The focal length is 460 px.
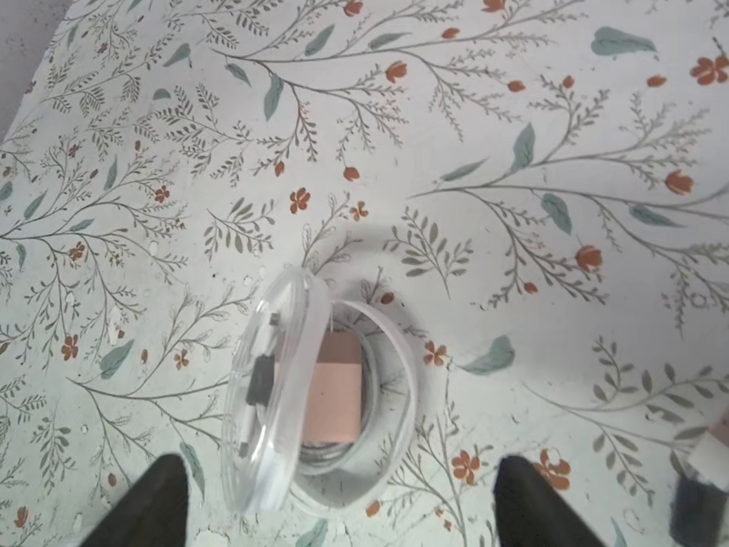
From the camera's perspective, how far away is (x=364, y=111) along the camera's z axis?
0.307 m

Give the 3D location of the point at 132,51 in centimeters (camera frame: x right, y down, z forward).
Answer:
(-23.2, -20.7, 42.8)

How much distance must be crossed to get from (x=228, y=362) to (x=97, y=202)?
0.202 m

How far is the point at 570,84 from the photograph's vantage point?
0.856 feet

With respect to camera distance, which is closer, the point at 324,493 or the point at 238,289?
the point at 324,493

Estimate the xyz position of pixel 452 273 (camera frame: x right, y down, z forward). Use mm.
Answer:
(48, -1, 258)

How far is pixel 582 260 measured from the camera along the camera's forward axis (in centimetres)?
23.5

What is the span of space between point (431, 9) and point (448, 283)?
0.185 metres

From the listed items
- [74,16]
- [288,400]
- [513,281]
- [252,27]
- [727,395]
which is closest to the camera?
[288,400]

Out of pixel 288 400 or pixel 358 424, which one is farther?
pixel 358 424

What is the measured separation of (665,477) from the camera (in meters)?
0.204

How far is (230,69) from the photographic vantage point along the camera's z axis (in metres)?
0.368

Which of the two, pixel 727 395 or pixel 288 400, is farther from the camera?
pixel 727 395

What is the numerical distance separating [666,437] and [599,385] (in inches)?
1.14

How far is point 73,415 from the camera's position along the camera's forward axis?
0.327 m

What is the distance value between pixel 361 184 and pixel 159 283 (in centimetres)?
16.4

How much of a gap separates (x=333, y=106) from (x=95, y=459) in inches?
10.82

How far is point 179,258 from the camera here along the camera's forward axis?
13.07 inches

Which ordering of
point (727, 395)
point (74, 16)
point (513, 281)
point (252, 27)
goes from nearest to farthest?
point (727, 395)
point (513, 281)
point (252, 27)
point (74, 16)

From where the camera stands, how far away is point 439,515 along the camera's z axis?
230mm

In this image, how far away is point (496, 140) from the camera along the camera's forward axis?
10.54 inches

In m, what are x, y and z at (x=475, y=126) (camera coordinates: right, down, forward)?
(0.066, -0.084, 0.275)

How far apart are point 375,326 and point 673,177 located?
166 mm
